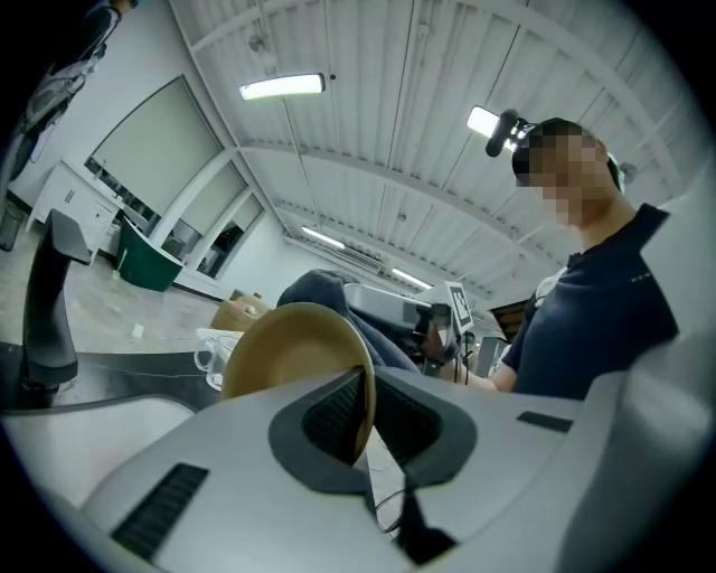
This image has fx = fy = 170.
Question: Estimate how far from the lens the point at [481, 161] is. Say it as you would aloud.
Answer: four feet

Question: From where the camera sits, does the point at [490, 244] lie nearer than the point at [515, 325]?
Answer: yes

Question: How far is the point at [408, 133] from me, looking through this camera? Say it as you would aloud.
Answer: five feet

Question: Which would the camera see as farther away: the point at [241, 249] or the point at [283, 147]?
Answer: the point at [241, 249]

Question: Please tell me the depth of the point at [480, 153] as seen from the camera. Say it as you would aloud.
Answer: four feet

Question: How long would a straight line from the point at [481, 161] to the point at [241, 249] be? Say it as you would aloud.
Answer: sixteen feet

